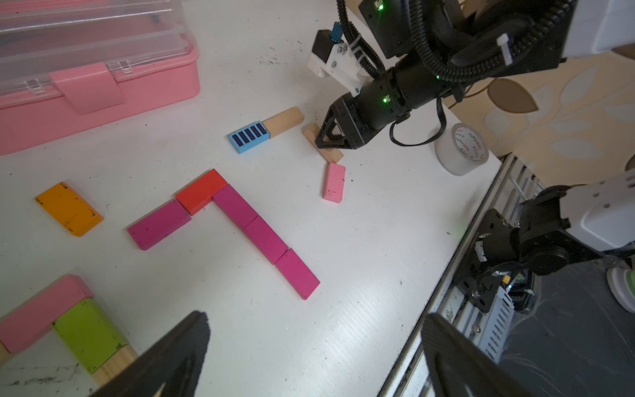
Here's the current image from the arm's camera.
<question>Tell me how the hand must move, in its own frame, to be at the lime green block at (89, 332). Measure in centimetres. Use a full sentence.</question>
<answer>Getting the fingertips onto the lime green block at (89, 332) requires moving 21.9 centimetres to the left, 11.7 centimetres down and 7.3 centimetres forward.</answer>
<question>What's the sideways correction so the jaws line up with the magenta block at (170, 217), in centimetres? Use a full sentence.</question>
<answer>In the left-right direction, the magenta block at (170, 217) is displaced from the claw by 17.9 centimetres to the left.</answer>
<question>Tell me the along-axis distance from the gripper's tips to the wood block at (67, 207). Measure in centimetres. Use a full sentence.</question>
<answer>The forward distance from the fingertips along the gripper's pointing direction to the wood block at (67, 207) is 15.1 centimetres.</answer>
<question>left or right of the jaws: the wood block at (67, 207)
Use a full sentence.</question>
<answer>In the photo, the wood block at (67, 207) is found to the left of the gripper.</answer>
<question>Is the orange block at (195, 197) located at the right of the gripper, in this picture? Return a boolean.</question>
<answer>False</answer>
<question>Align with the blue-striped block at (250, 135): left or right? Use a full sentence.</question>
<answer>With respect to the fingers, the blue-striped block at (250, 135) is located on the left.</answer>
<question>How far does the camera sit from the magenta block at (170, 217), in centimetres? Use a full sentence.</question>
<answer>From the viewpoint of this photo, the magenta block at (170, 217) is 27.2 centimetres away.</answer>
<question>From the hand camera, give the blue-striped block at (250, 135)'s vertical offset from the gripper centerline. Measure in centimetres. Use a full sentence.</question>
<answer>Viewed through the wrist-mounted camera, the blue-striped block at (250, 135) is displaced vertically from the gripper's boresight by 1.2 centimetres up.</answer>
